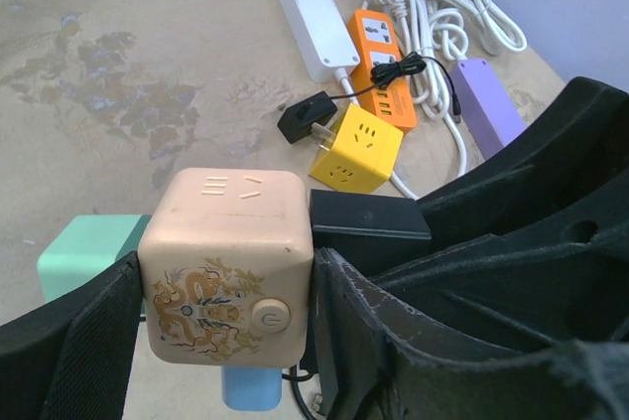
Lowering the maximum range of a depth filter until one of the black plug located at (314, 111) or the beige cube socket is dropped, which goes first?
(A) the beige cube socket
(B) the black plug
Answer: B
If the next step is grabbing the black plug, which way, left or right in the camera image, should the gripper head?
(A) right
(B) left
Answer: A
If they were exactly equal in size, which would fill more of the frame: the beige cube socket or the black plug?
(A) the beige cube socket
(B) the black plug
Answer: A
